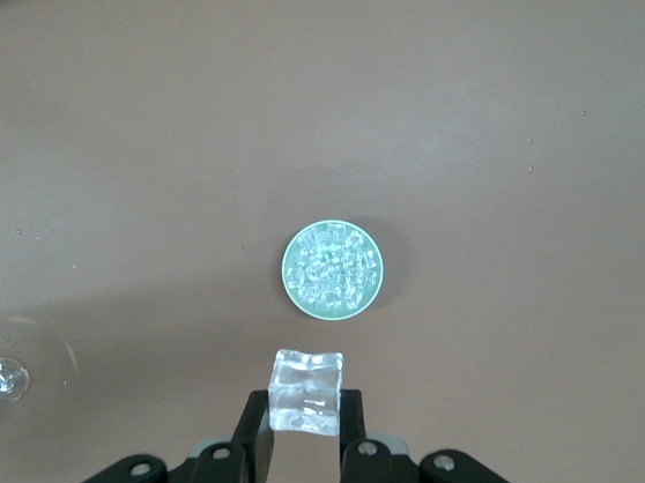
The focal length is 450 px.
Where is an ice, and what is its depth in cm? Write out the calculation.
Position in the image: (304, 387)
Edge pixels: (302, 430), (307, 354)
Size in the image = sqrt((307 - 302)^2 + (430 - 354)^2) = 76 px
True size ≈ 2.7 cm
Depth = focal length * true size / size in the image = 450 * 2.7 / 76 = 16.0 cm
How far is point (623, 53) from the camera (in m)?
0.61
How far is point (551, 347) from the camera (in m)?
0.65
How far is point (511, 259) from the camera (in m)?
0.64
